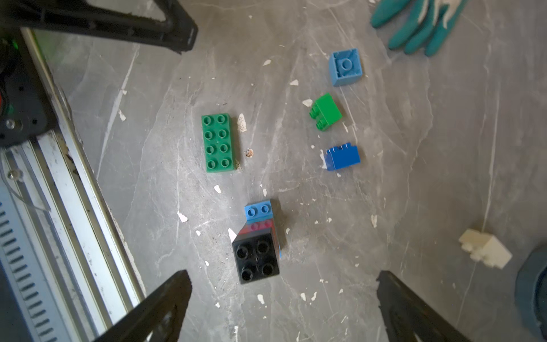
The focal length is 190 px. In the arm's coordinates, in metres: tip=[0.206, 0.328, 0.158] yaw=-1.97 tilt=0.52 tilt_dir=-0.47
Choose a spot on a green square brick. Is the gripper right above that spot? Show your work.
Green square brick: at (215, 124)
Where the gripper would land: (277, 245)
Error right in the picture: about -0.071 m
Error up in the picture: about 0.110 m
Picture right, in the arm's axes = (cos(yaw), sin(yaw)) = (cos(-1.97), sin(-1.97)) = (-0.389, -0.921)
Picture up, in the arm's axes = (-sin(yaw), cos(yaw)) = (0.921, -0.389)
Move = error right * picture right + error up * picture up = -0.071 * (-0.389, -0.921) + 0.110 * (0.921, -0.389) = (0.129, 0.023) m
Goal = tip + move = (0.206, 0.328) + (0.129, 0.023) = (0.335, 0.351) m
Distance to move = sqrt(0.129^2 + 0.023^2) = 0.131 m
Lined up (within 0.02 m)? 0.131 >= 0.02, so no
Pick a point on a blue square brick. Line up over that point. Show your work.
Blue square brick: at (259, 211)
Where the gripper would land: (277, 245)
Error right in the picture: about -0.020 m
Error up in the picture: about 0.014 m
Picture right, in the arm's axes = (cos(yaw), sin(yaw)) = (cos(-1.97), sin(-1.97)) = (-0.389, -0.921)
Picture up, in the arm's axes = (-sin(yaw), cos(yaw)) = (0.921, -0.389)
Move = error right * picture right + error up * picture up = -0.020 * (-0.389, -0.921) + 0.014 * (0.921, -0.389) = (0.021, 0.013) m
Goal = tip + move = (0.206, 0.328) + (0.021, 0.013) = (0.227, 0.341) m
Distance to move = sqrt(0.021^2 + 0.013^2) = 0.025 m
Lined up before the move (within 0.02 m)? 0.025 >= 0.02, so no
